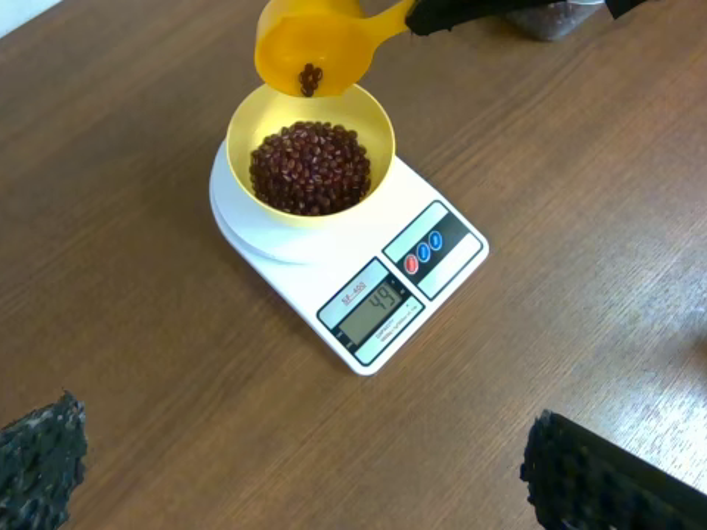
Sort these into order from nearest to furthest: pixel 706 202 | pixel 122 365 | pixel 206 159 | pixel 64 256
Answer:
1. pixel 122 365
2. pixel 64 256
3. pixel 206 159
4. pixel 706 202

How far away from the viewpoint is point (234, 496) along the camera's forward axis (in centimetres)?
33.4

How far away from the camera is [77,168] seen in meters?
0.409

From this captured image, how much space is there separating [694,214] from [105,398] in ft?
1.708

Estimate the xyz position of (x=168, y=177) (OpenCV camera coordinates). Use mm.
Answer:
(-165, -78, 414)

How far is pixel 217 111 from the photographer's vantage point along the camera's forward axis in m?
0.441

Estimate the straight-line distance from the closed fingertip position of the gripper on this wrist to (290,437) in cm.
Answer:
27.6

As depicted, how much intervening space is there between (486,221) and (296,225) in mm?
178

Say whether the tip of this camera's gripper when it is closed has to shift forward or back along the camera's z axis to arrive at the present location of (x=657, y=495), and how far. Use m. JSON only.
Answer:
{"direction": "back", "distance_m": 0.027}

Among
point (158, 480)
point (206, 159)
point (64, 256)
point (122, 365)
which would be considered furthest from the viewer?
point (206, 159)

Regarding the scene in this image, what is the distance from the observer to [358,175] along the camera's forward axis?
1.220 feet

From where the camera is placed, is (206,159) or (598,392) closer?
(598,392)

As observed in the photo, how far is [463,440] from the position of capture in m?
0.363

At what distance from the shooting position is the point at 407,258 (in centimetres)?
38.5

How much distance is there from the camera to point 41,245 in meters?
0.383

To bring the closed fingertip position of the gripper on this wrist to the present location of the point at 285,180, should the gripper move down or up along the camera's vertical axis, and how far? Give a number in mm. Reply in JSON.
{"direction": "up", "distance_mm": 99}

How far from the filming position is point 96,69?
446 millimetres

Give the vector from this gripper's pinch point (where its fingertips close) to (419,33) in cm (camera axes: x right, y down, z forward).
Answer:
(4.2, -15.3, 15.3)

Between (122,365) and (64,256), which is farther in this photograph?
(64,256)

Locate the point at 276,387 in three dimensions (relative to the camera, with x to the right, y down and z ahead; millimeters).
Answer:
(-60, 94, 362)

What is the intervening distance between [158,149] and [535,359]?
37.0 centimetres

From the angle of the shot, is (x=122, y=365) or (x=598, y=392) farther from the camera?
(x=598, y=392)

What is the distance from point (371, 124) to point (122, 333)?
254 mm

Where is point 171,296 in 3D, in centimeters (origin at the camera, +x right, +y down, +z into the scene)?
(-14.8, 2.6, 37.8)

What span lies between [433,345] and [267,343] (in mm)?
131

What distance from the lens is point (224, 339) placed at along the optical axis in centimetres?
37.1

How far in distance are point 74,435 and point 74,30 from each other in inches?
20.32
